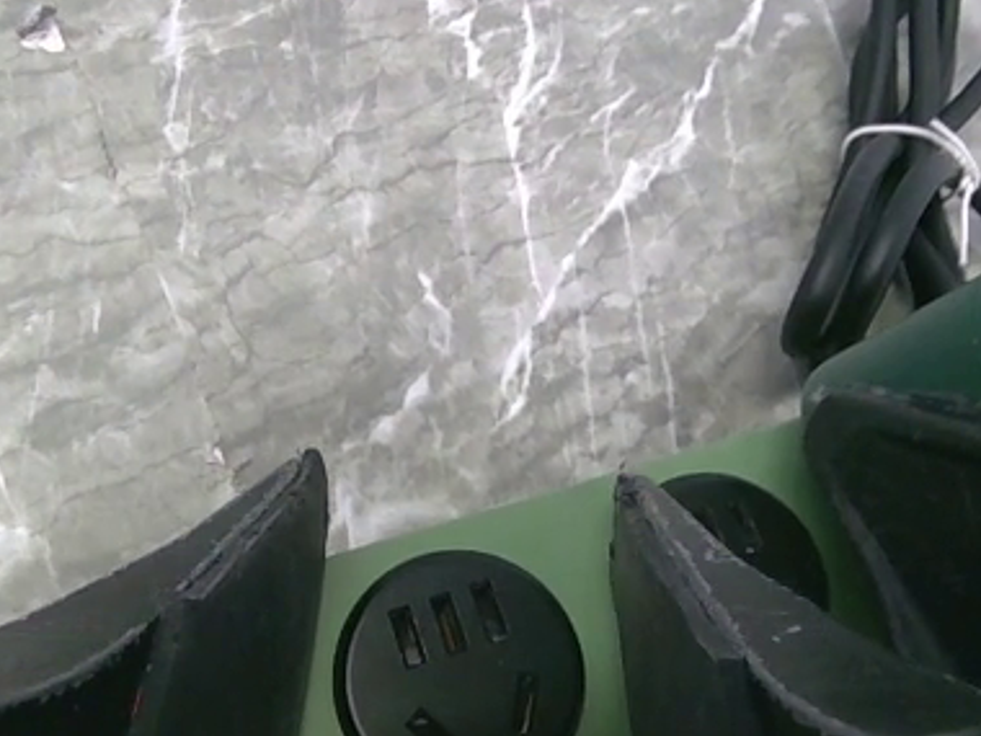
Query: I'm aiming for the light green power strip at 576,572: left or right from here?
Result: Right.
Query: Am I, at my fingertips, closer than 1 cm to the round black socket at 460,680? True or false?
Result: False.
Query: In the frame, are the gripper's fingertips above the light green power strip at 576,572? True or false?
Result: True.
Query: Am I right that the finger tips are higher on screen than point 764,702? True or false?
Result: True.
